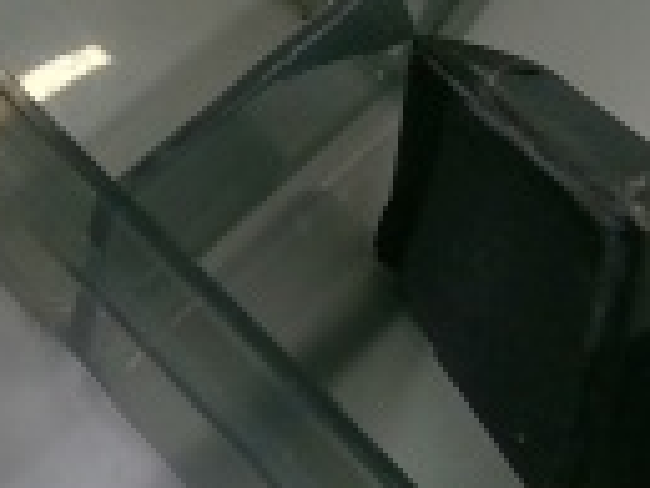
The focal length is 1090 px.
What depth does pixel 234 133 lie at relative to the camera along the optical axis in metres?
0.07

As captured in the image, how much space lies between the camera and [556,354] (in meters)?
0.07

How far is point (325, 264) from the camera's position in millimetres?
111

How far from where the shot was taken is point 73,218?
0.223 ft

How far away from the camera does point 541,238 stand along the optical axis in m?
0.07

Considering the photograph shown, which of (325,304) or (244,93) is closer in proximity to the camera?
(244,93)

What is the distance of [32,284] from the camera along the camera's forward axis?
3.81 inches

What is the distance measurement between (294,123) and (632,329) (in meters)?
0.03

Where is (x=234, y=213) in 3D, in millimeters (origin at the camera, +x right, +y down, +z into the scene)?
(-8, -3, 99)

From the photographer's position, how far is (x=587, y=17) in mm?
99

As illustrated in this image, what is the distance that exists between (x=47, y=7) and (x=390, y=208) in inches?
1.85

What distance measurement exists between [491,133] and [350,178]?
0.04 metres

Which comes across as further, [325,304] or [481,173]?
[325,304]

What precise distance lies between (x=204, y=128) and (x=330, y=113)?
0.03 m

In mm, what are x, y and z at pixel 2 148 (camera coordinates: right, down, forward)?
(-21, -6, 68)

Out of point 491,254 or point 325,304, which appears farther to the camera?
point 325,304

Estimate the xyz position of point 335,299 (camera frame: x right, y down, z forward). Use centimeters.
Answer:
(0.0, 0.5, 11.0)

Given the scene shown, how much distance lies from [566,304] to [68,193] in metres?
0.03

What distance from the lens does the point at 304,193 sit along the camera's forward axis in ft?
0.37

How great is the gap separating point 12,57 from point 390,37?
44 mm

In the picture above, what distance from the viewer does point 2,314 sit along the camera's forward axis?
0.10m
